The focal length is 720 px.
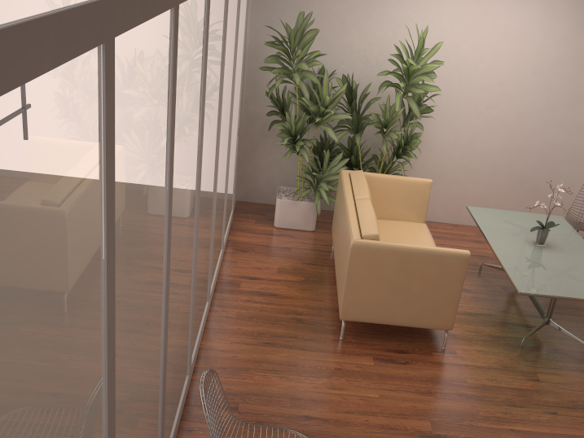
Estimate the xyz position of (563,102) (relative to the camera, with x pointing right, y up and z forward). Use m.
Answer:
(2.82, 1.21, 7.55)

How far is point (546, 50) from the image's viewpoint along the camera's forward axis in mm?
7375

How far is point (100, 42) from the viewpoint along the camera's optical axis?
5.66ft

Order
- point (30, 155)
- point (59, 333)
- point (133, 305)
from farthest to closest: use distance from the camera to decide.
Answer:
point (133, 305), point (59, 333), point (30, 155)

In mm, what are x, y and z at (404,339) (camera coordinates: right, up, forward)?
(862, -921, 5446)

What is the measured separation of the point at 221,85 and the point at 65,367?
3.42 m

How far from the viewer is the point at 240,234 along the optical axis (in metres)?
7.09

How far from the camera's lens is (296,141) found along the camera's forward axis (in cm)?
700

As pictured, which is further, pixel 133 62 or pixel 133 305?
pixel 133 305

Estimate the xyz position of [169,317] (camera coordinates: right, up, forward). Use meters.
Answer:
(-0.58, -0.46, 3.36)

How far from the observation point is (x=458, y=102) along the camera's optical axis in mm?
7577

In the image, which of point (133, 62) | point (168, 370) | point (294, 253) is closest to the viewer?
point (133, 62)

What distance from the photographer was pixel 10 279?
1.28 m

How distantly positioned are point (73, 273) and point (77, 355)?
23cm

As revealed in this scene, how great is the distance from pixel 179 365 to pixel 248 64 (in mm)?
4252

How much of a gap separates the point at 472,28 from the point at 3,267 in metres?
6.79

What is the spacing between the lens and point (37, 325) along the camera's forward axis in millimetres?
1444

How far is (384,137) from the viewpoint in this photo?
7014mm

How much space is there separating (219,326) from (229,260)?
1.23 m

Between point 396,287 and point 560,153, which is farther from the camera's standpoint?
point 560,153

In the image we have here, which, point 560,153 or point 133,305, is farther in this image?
point 560,153

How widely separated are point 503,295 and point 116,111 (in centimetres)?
509

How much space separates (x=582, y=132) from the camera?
25.1ft
